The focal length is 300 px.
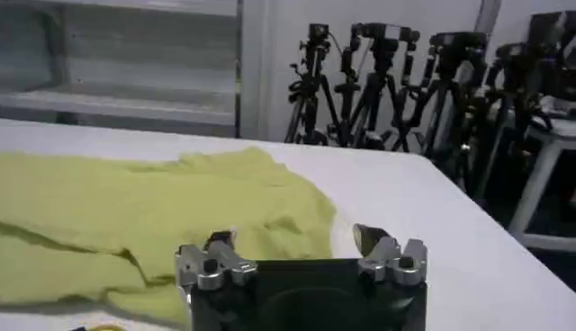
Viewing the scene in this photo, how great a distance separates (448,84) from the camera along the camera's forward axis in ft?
3.779

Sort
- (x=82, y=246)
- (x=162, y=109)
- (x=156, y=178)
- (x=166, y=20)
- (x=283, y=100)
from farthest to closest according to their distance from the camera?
(x=283, y=100)
(x=166, y=20)
(x=162, y=109)
(x=156, y=178)
(x=82, y=246)

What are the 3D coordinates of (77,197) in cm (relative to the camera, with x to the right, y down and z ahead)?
(-26.9, 3.3, 37.2)

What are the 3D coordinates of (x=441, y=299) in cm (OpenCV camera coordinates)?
(13.4, 11.5, 26.5)

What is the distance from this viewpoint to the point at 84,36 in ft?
4.385

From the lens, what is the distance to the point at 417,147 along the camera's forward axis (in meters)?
1.420

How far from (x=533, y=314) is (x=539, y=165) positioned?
115.9 centimetres

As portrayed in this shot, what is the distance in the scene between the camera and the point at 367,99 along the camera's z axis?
3.870ft

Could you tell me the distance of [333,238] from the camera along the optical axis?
33.9cm

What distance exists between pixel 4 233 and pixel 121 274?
0.149 metres

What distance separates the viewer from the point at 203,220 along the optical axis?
348 mm

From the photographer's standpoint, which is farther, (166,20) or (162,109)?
(166,20)

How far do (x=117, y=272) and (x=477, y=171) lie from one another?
132.2cm

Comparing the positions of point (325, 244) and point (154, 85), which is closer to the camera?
point (325, 244)

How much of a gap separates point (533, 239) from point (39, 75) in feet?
7.367

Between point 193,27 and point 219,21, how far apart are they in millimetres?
117

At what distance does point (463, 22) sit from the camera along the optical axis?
1.476 m

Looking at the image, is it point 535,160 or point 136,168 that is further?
point 535,160

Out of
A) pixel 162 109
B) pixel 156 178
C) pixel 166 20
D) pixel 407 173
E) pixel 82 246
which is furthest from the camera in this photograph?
pixel 166 20

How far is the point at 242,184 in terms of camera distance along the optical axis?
0.441 metres

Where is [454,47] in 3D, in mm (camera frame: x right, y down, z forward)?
(606, -463, 1103)

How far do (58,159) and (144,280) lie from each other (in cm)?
34.5

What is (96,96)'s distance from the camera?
46.24 inches
